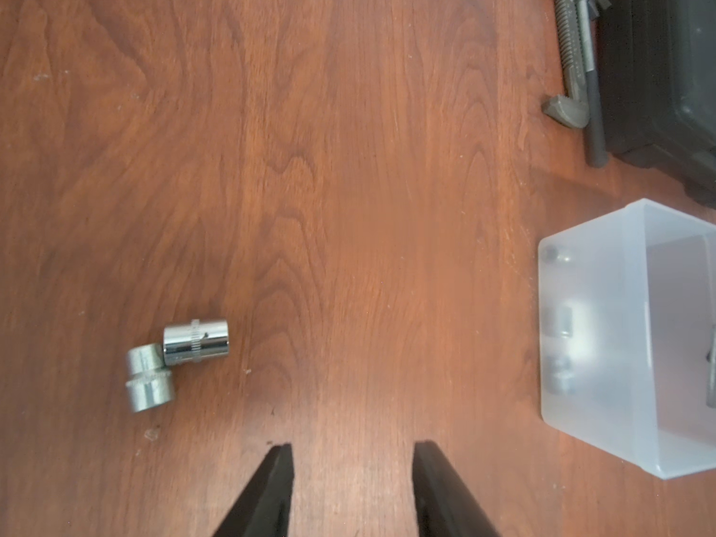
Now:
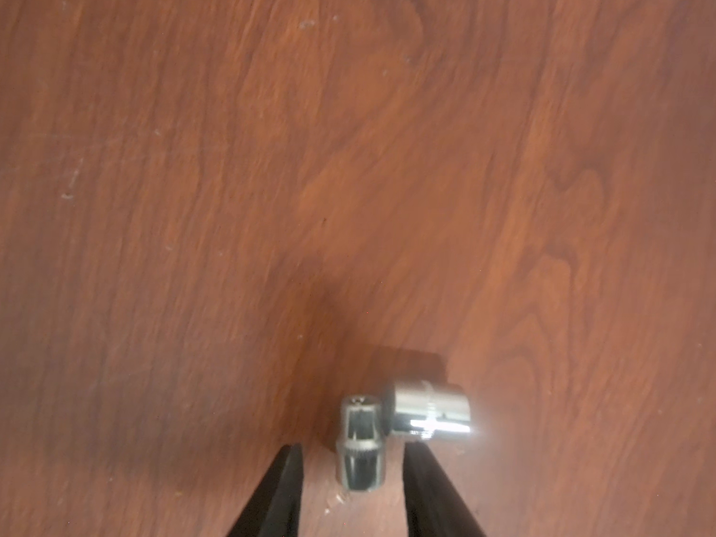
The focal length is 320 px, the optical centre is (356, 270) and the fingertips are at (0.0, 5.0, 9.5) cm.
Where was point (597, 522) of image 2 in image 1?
[367, 393]
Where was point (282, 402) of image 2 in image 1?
[74, 370]
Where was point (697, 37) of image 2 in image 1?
[346, 72]
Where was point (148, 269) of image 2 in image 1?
out of view
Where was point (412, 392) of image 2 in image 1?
[179, 328]
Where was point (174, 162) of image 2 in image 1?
out of view
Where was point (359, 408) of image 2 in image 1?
[137, 349]
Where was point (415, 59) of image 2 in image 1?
[143, 96]
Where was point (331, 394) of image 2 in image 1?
[122, 352]
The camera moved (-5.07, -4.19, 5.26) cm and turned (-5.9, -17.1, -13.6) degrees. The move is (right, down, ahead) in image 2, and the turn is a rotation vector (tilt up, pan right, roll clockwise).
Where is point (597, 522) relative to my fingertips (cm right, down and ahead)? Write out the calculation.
Match in image 1: (367, 393)
Lens distortion: small
Corrected for the turn = (367, 393) rotated by (5.9, 17.1, 13.6) degrees = (437, 371)
Disparity in x = 437 − 597 = -160 px
Pixels from centre = 437 − 356 = 81 px
Depth = (focal length × move right − pixels from centre × move ahead) / disparity = (320 × (-5.07) − 81 × 5.26) / (-160) = (-1622.4 − 426.06) / (-160) = -2048.46 / (-160) = 12.8 cm
Right of the camera ≈ 9.7 cm
Down from the camera ≈ 9.5 cm
Offset = (right, down, depth) − fingertips = (9.7, 9.5, 12.8) − (0.0, 5.0, 9.5) = (9.7, 4.5, 3.3) cm
Between the fingers? no
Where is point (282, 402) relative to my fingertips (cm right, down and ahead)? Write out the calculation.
Match in image 1: (74, 370)
Lens distortion: small
Corrected for the turn = (74, 370) rotated by (5.9, 17.1, 13.6) degrees = (205, 275)
Disparity in y = 275 − 402 = -127 px
Pixels from centre = 275 − 270 = 5 px
Depth = (focal length × move down − pixels from centre × move ahead) / disparity = (320 × (-4.19) − 5 × 5.26) / (-127) = (-1340.8 − 26.3) / (-127) = -1367.1 / (-127) = 10.8 cm
Right of the camera ≈ -2.5 cm
Down from the camera ≈ 4.2 cm
Offset = (right, down, depth) − fingertips = (-2.5, 4.2, 10.8) − (0.0, 5.0, 9.5) = (-2.5, -0.8, 1.3) cm
Between the fingers? no
